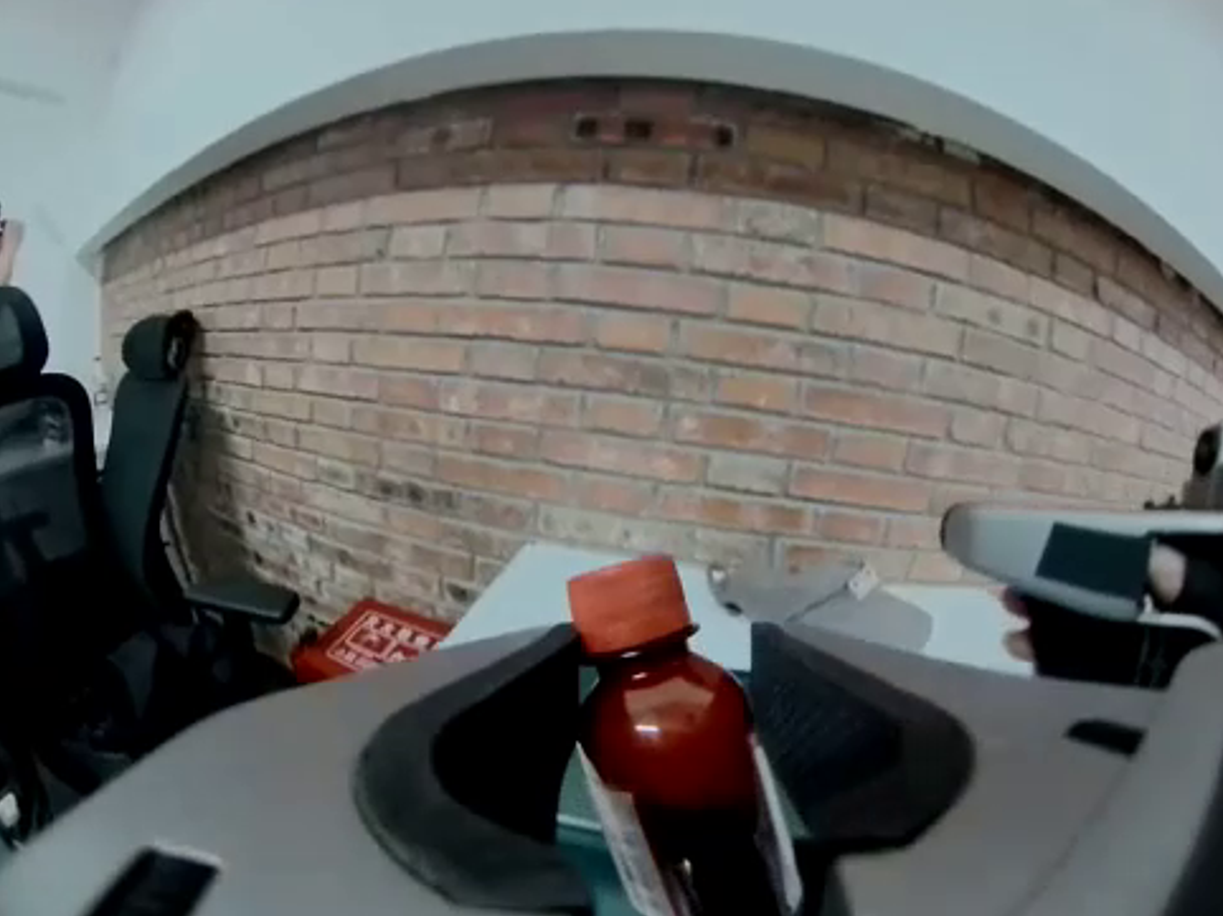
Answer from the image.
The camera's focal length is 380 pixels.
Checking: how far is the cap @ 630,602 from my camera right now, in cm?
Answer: That's 8.3 centimetres.
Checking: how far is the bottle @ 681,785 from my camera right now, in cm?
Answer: That's 6.8 centimetres.
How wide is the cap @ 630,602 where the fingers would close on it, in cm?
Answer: Just about 1.9 centimetres.
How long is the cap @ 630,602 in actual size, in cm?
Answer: 2.6 centimetres.
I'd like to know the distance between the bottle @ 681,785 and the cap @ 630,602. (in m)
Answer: About 0.044 metres apart.
